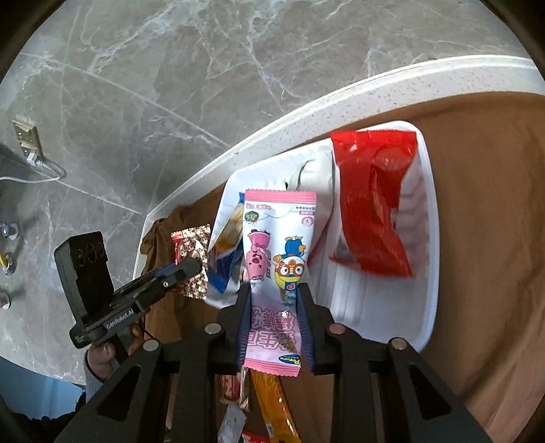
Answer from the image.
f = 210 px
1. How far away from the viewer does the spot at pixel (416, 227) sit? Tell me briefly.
Roughly 143 millimetres from the viewpoint.
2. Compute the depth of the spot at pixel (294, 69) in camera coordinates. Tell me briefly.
154 millimetres from the camera.
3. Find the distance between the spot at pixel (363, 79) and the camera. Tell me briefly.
150 millimetres.
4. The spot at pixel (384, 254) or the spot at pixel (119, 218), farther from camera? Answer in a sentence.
The spot at pixel (119, 218) is deeper.
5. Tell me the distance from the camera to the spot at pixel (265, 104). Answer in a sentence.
That's 203 millimetres.
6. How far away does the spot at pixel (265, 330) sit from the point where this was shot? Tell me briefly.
120 millimetres.
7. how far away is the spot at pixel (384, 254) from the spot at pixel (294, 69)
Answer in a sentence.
It comes to 185 millimetres.
